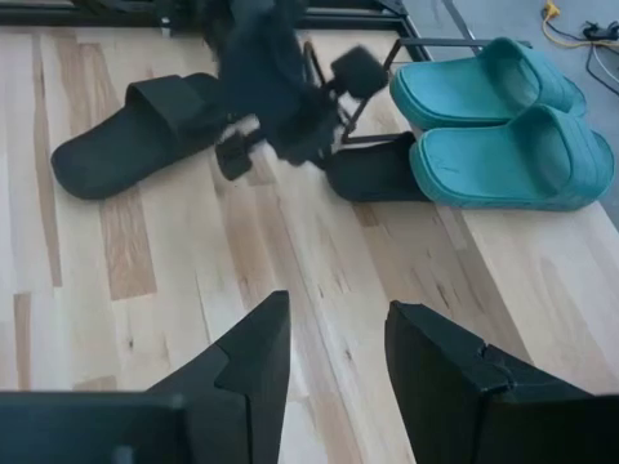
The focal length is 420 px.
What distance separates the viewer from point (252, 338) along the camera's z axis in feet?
0.251

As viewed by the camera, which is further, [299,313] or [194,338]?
[299,313]

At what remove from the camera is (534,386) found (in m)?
0.061

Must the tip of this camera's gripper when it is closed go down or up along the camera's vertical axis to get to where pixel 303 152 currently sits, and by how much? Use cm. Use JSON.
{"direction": "up", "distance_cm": 9.1}

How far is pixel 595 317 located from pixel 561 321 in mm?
43

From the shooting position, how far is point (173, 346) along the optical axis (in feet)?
1.407

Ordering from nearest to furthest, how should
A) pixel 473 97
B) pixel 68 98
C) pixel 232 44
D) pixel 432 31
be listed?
pixel 232 44, pixel 473 97, pixel 68 98, pixel 432 31

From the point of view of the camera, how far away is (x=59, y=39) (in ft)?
1.833

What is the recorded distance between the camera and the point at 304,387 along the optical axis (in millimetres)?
450

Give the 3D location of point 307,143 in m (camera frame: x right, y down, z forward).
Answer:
(-0.002, -0.078, 0.371)

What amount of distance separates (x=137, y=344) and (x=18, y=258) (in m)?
0.153

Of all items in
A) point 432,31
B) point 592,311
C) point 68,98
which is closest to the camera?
point 592,311

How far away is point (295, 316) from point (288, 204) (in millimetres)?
148

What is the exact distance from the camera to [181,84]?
51.7 centimetres

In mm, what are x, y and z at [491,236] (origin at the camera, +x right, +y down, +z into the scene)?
(181, 5, 421)

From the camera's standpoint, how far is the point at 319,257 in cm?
52.5

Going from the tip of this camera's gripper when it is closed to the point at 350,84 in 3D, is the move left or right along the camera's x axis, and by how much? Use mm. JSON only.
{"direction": "right", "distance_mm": 29}

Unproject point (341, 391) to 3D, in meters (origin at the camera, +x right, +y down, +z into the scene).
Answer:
(0.034, 0.174, 0.459)

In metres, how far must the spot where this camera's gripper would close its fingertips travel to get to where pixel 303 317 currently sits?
0.384

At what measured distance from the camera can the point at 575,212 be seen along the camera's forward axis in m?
0.472

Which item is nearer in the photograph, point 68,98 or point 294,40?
point 294,40

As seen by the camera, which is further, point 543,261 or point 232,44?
point 543,261

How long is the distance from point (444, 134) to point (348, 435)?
1.066 ft

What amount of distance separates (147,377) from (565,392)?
0.419 m

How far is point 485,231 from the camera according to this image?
1.381 feet

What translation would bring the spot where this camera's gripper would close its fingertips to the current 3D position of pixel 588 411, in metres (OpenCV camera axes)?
(0.020, -0.001, -0.068)

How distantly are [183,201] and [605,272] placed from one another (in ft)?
1.550
